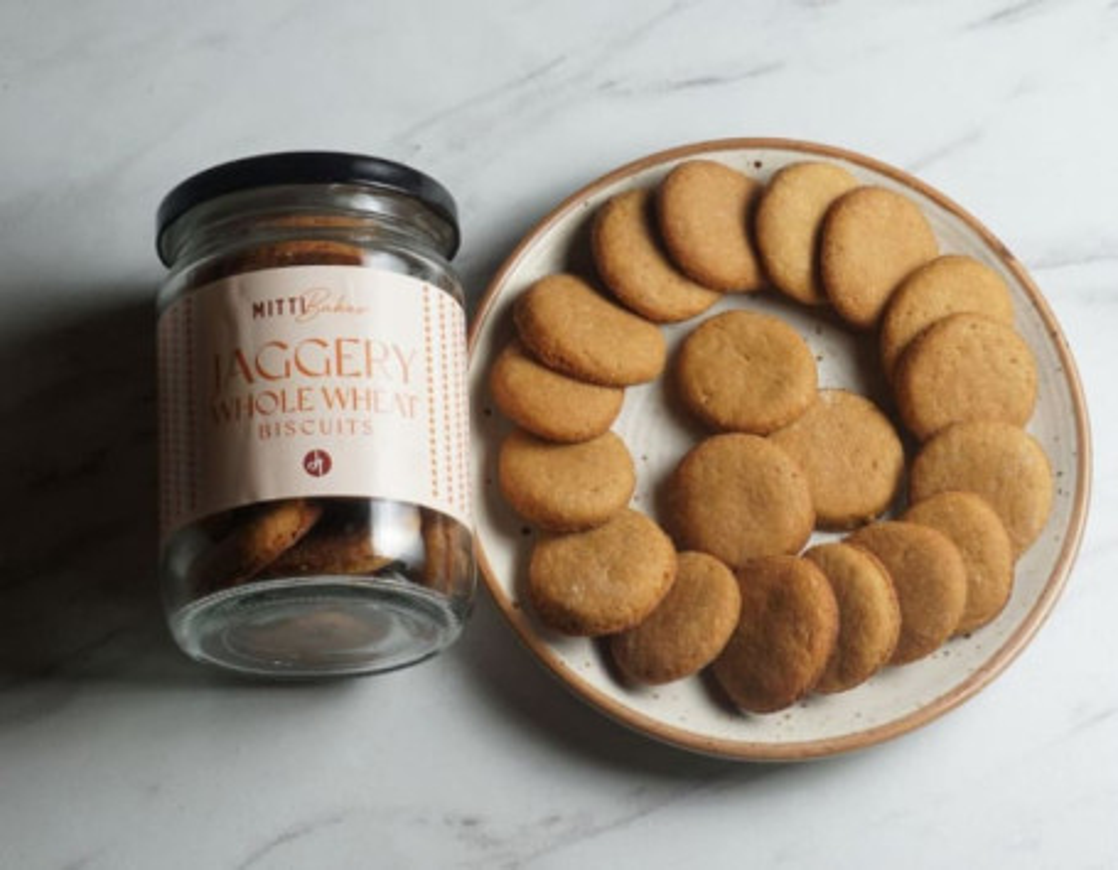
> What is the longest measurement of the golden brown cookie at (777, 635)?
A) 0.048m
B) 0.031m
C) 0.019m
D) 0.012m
A
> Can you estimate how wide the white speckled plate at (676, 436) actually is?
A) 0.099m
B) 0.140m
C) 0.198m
C
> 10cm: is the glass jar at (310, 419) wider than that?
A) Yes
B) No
B
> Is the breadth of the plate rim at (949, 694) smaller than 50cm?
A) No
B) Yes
B
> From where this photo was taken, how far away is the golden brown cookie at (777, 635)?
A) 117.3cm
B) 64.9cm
B
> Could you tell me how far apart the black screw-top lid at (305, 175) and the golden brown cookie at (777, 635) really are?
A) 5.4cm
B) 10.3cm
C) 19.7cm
C
